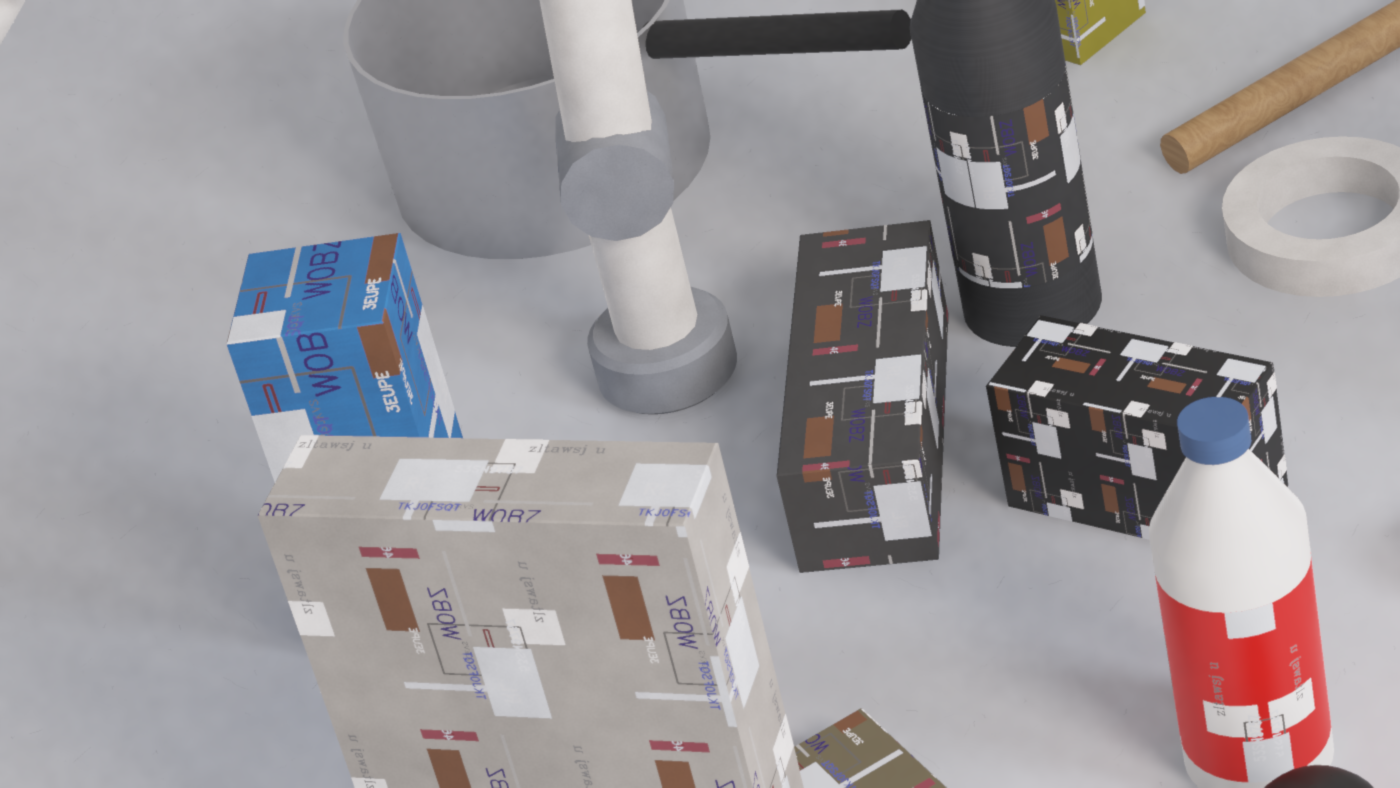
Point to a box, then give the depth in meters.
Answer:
(865, 399), 1.758 meters

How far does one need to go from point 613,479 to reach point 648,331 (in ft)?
1.551

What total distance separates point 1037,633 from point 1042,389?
0.120m

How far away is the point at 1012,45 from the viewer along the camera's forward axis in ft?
5.779

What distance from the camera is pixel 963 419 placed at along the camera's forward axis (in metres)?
1.836

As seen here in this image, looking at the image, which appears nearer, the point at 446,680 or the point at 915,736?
the point at 446,680

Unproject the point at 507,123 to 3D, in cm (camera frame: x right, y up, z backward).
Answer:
(-10.9, 15.3, -197.2)

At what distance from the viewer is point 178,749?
175.2 cm

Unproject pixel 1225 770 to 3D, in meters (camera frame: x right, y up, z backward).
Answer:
(0.236, -0.169, -1.568)

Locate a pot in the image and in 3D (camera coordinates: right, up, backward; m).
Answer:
(506, 140), at (-0.110, 0.144, -1.980)

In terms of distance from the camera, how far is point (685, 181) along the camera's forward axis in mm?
2055

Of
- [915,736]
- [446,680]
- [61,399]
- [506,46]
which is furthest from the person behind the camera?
[506,46]

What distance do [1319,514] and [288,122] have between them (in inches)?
30.64

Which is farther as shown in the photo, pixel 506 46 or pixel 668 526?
pixel 506 46

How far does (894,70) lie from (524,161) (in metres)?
0.259

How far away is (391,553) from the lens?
1427 millimetres

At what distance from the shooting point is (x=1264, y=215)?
75.35 inches

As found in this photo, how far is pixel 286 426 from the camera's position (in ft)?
5.540

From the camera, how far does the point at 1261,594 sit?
1.500 metres
